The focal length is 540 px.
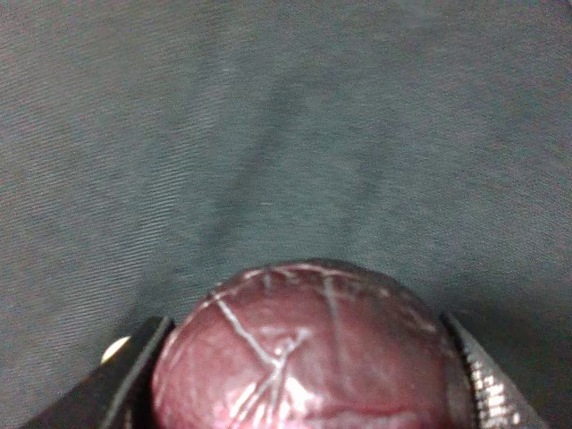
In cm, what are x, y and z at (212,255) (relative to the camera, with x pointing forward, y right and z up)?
(28.5, -4.0, -2.1)

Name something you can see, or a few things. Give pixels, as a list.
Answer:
- ball (308, 353)

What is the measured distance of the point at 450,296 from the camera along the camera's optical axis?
27.5cm

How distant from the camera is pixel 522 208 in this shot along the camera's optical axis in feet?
0.85

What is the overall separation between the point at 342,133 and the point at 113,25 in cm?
12.0

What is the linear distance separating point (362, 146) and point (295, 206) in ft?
0.15

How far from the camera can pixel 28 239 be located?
299mm

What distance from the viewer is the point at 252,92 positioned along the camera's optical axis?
0.26m

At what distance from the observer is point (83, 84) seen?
27.0 cm

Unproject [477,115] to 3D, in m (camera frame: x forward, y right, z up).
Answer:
(0.250, 0.086, 0.045)

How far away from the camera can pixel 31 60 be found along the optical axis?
0.27m

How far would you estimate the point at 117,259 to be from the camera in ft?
0.96

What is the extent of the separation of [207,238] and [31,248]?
0.327ft

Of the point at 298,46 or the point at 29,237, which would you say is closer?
the point at 298,46

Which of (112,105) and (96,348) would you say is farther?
(96,348)

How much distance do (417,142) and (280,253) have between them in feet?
0.29

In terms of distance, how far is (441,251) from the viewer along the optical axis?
0.883 ft
